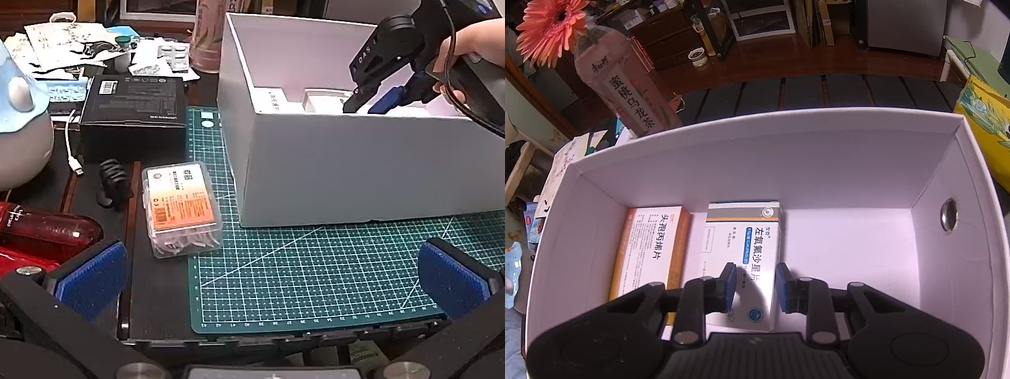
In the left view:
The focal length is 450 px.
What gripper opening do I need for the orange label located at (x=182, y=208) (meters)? 0.046
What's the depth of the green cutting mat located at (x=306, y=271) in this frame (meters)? 0.337
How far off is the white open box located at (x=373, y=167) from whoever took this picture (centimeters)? 35.5
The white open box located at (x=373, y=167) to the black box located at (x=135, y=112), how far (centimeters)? 21.9
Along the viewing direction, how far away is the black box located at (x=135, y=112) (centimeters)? 40.7
